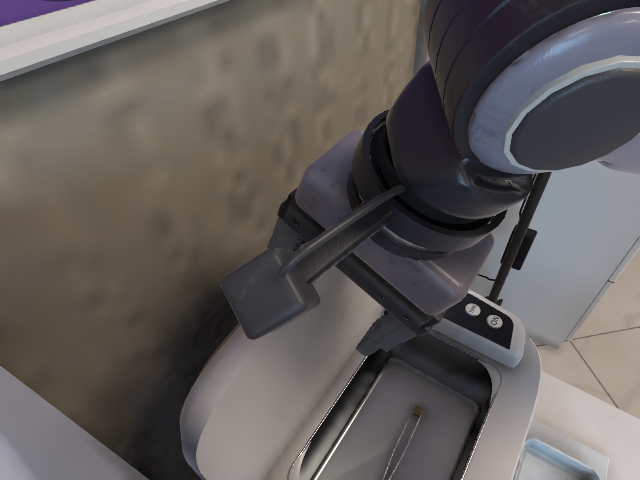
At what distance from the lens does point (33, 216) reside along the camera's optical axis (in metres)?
0.189

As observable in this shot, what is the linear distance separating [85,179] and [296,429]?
274 millimetres

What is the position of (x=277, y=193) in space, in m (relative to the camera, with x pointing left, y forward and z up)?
(0.038, 0.346, 0.041)

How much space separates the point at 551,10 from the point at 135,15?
16.8 cm

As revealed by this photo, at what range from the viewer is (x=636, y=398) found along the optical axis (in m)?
1.218

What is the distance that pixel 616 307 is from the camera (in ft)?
4.778

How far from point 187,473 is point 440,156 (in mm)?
422

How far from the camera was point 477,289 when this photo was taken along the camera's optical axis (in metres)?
1.402

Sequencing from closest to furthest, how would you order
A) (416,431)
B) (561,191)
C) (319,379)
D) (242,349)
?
(242,349)
(319,379)
(416,431)
(561,191)

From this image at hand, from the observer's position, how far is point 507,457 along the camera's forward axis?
1.091 feet

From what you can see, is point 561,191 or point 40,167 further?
point 561,191

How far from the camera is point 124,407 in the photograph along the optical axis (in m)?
0.290

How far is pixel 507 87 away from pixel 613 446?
21.99 inches

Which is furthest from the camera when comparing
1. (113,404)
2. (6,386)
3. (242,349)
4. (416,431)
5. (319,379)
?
(416,431)

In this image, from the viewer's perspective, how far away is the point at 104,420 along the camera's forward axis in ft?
0.913

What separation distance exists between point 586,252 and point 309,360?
1069mm

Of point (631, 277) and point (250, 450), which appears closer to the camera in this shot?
point (250, 450)

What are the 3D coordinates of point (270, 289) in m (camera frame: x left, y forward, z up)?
(0.016, 0.125, -0.016)

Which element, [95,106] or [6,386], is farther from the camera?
[95,106]

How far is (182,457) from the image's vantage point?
0.383 m

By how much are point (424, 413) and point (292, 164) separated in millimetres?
318

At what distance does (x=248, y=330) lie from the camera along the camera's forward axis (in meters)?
0.126

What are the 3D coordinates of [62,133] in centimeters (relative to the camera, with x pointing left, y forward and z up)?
(12.3, 18.5, 5.1)
